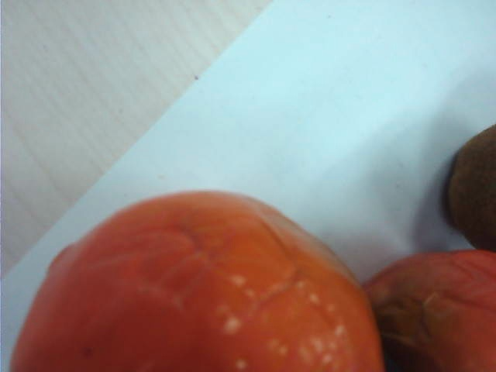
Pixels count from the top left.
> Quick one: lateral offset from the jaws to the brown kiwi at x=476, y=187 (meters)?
right by 0.09
